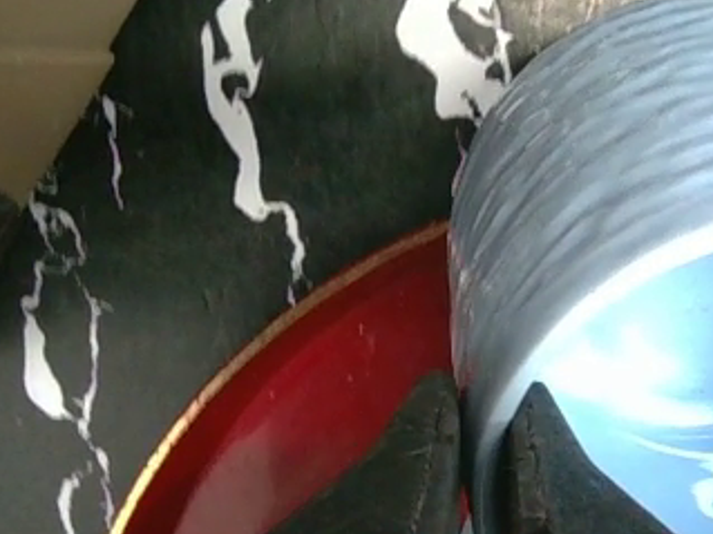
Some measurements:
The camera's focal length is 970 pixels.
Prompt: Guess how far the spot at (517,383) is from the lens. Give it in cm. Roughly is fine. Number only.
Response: 12

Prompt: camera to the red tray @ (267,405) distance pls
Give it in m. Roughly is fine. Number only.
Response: 0.24

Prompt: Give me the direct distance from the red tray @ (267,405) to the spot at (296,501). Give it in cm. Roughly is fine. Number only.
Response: 3

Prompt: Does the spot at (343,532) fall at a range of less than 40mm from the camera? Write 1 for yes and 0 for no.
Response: 0

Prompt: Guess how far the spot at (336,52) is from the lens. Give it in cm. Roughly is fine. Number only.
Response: 23

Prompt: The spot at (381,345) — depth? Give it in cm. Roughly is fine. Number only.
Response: 24

